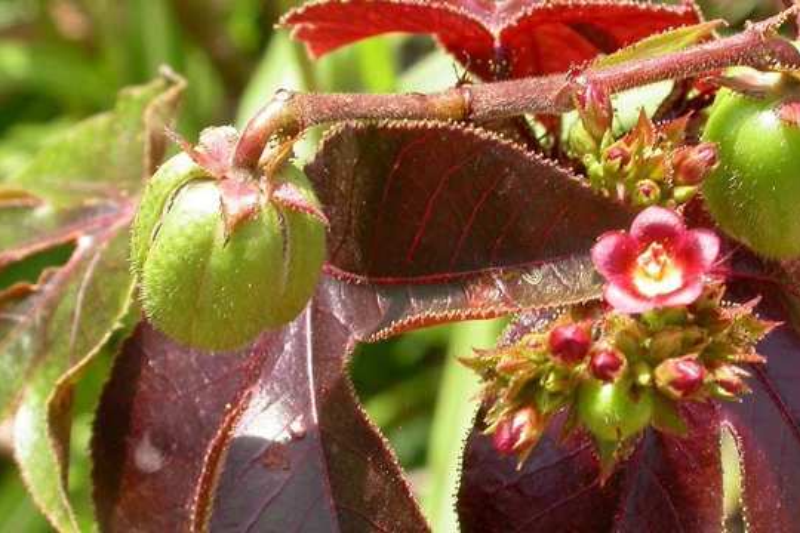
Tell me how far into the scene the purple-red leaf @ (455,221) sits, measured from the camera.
I'd estimate 15.2 cm.
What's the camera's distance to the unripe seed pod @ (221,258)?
The unripe seed pod @ (221,258) sits about 14.5 cm away.
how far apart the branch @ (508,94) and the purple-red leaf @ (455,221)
Straight line: 1.0 cm.
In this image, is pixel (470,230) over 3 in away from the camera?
yes
